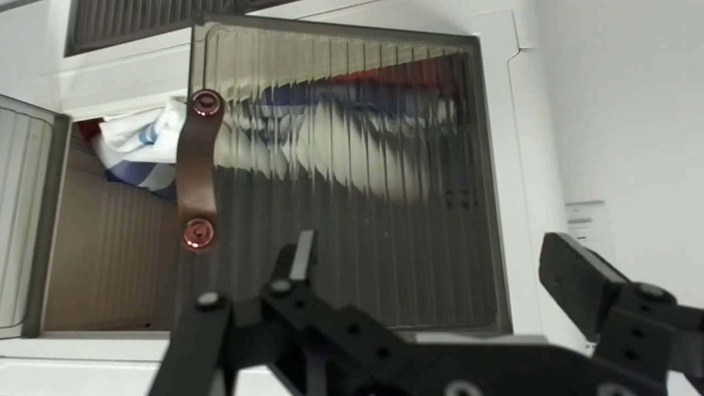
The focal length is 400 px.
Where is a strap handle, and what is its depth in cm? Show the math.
Location: (197, 175)
Endpoints: (176, 168), (213, 171)
Apparent size = √((213 - 176)² + (171 - 168)²) = 37 px
Actual size ≈ 2.0 cm
Distance from the camera = focal length × actual size / apparent size = 400 × 2.0 / 37 = 21.6 cm
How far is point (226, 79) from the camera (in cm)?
33.3
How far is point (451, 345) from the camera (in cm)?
9.4
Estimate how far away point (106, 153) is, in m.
0.417
